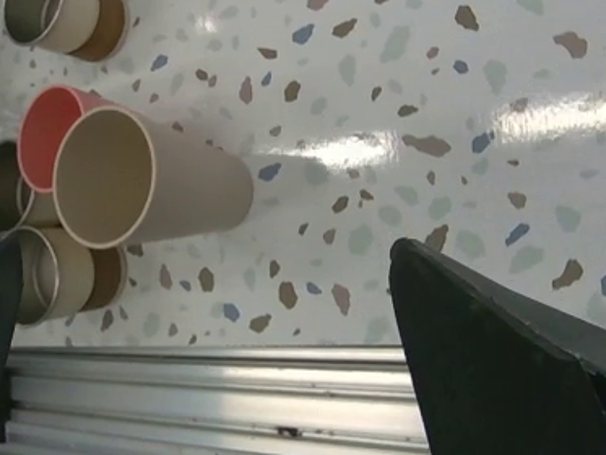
Q1. Answer false or true: the tan cup seen at (134, 182) is to the left of the metal strip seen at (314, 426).
A1. true

Q2. Counting the metal strip and the tan cup seen at (134, 182), how many lie further left in the image than the tan cup seen at (134, 182): none or one?
A2. none

Q3. If this image loads line by line from the bottom up, which of the metal strip or the tan cup seen at (134, 182) appears on screen first?
A3. the metal strip

Q4. From the camera's view, is it false that the red-pink cup seen at (60, 104) is to the left of the gripper?
A4. no

